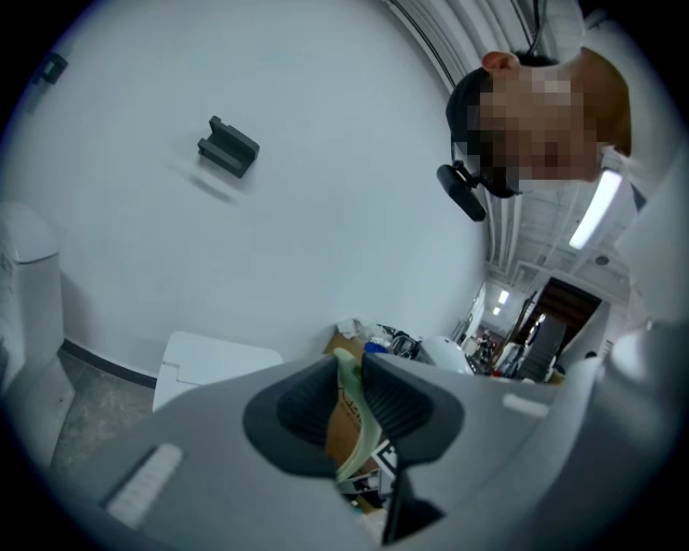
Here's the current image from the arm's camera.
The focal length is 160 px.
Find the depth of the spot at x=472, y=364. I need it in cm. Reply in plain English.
The camera is 59.5 cm from the spot at x=472, y=364.
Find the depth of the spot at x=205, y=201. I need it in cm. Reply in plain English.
The camera is 39.1 cm from the spot at x=205, y=201.
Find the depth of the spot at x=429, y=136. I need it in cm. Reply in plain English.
The camera is 83.0 cm from the spot at x=429, y=136.
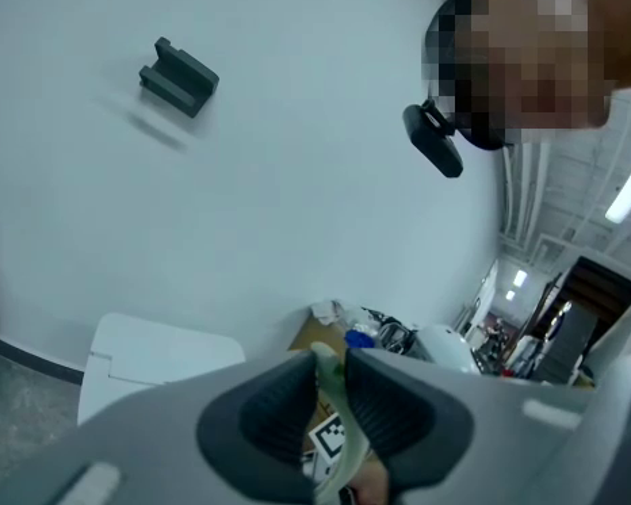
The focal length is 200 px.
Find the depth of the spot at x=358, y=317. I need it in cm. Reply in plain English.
The camera is 89.8 cm from the spot at x=358, y=317.
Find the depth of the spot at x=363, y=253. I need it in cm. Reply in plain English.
The camera is 95.5 cm from the spot at x=363, y=253.
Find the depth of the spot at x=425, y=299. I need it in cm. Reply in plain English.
The camera is 168.3 cm from the spot at x=425, y=299.
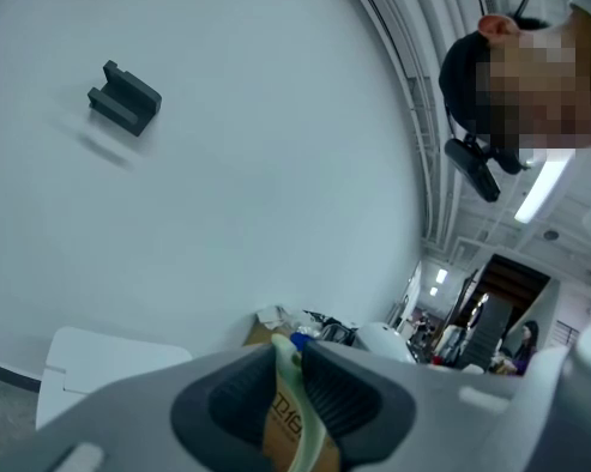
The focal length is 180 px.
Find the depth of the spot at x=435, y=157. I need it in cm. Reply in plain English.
The camera is 174.1 cm from the spot at x=435, y=157.
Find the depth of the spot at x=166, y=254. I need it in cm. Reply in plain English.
The camera is 48.4 cm from the spot at x=166, y=254.
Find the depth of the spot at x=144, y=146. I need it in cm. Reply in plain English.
The camera is 38.1 cm from the spot at x=144, y=146.
